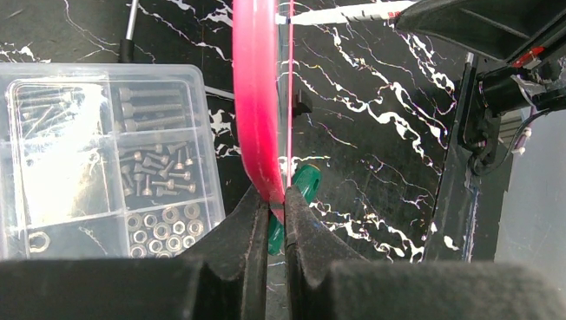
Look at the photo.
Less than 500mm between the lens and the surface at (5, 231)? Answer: Yep.
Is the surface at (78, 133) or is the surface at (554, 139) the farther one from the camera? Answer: The surface at (554, 139).
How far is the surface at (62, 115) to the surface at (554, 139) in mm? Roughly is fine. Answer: 712mm.
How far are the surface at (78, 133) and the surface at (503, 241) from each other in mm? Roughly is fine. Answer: 519mm.
